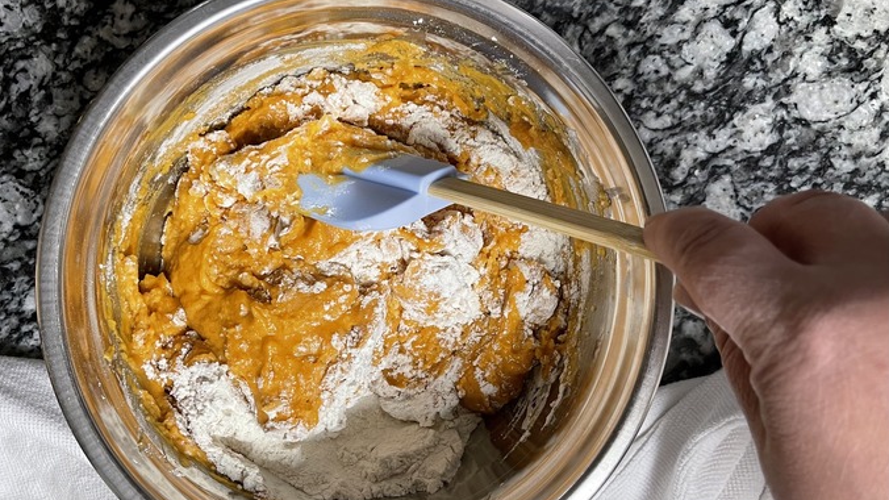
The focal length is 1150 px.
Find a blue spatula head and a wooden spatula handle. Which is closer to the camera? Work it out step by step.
Blue spatula head: at (376, 194), depth ≈ 55.6 cm
Wooden spatula handle: at (545, 215), depth ≈ 49.2 cm
Compare the depths: 49.2 < 55.6
Closer to the camera: wooden spatula handle
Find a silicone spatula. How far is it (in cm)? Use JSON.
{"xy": [439, 191], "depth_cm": 53.4}
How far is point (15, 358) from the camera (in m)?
0.62
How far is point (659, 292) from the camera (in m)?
0.52
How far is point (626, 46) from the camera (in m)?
0.60
